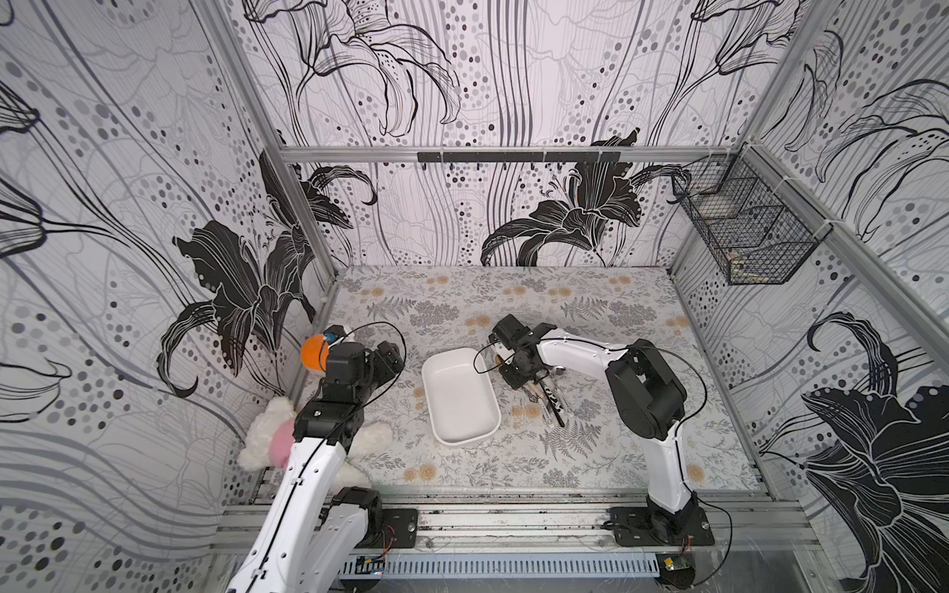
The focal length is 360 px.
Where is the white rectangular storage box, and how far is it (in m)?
(462, 397), 0.940 m
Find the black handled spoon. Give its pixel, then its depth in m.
(560, 420), 0.900 m
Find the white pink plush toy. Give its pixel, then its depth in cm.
(273, 432), 78.5 cm
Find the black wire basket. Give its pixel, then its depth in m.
(748, 215), 0.911 m
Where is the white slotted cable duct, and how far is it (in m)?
(507, 563), 0.718 m
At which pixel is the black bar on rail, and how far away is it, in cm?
(423, 157), 92.3 cm
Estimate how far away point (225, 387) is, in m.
0.784
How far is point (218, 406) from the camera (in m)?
0.760
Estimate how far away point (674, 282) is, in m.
1.264
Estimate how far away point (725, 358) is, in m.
1.025
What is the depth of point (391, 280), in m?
1.214
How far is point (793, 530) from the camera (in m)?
0.748
